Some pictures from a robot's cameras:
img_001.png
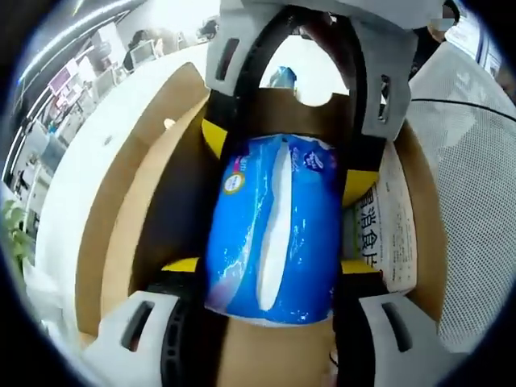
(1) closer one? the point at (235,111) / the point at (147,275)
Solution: The point at (147,275) is in front.
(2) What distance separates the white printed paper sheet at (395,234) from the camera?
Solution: Roughly 3.0 in from the viewpoint.
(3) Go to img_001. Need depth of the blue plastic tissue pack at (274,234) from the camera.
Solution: Looks like 3.6 in.
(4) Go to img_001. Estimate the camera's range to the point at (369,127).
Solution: 2.8 in, roughly.
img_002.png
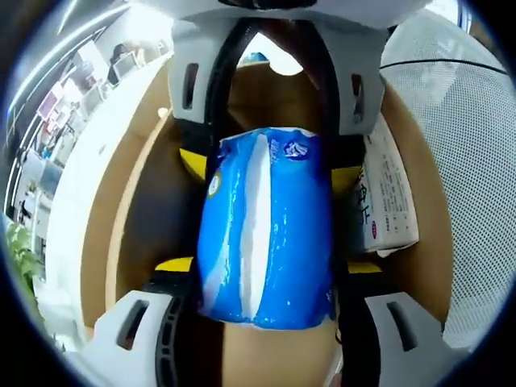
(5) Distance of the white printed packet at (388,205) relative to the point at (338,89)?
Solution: It comes to 2.5 in.
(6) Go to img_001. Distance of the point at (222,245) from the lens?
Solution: Close to 3.8 in.
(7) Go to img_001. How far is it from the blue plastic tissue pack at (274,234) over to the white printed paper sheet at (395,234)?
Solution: Straight line: 2.8 in.
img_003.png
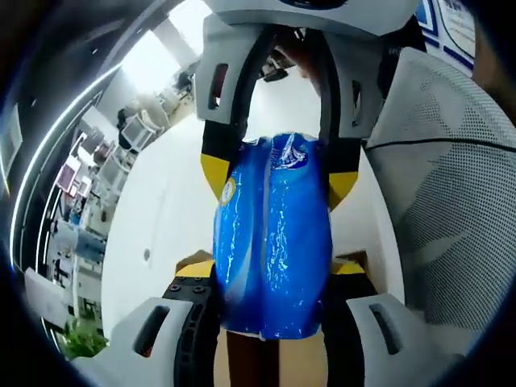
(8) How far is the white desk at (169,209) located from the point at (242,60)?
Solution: Just about 18.8 in.
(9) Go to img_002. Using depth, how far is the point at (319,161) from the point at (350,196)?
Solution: 1.4 in
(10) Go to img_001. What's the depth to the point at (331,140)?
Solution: 5.1 in or so.
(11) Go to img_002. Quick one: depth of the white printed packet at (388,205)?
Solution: Approximately 2.9 in.
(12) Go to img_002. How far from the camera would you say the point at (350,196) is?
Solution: Looks like 4.3 in.
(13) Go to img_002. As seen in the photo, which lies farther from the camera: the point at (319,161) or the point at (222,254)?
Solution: The point at (319,161) is more distant.
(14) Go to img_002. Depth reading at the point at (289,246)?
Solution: Approximately 3.1 in.
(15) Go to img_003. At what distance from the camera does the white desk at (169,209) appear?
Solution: About 17.4 in from the camera.
